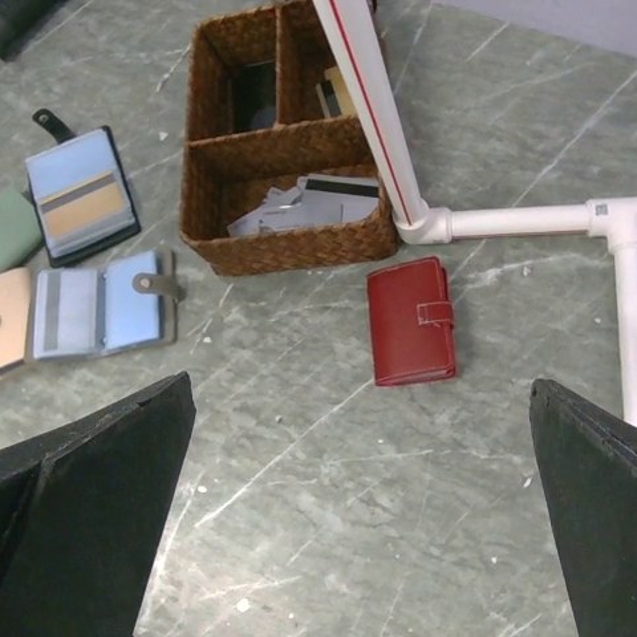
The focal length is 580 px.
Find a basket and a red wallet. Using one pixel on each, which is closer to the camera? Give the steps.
Basket: pixel (235, 162), depth: about 58.1 cm
Red wallet: pixel (406, 285), depth: about 51.8 cm
Compare the depths: 51.8 < 58.1
Answer: red wallet
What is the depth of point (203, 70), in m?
0.598
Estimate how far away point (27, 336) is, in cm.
58.9
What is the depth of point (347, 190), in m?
0.587
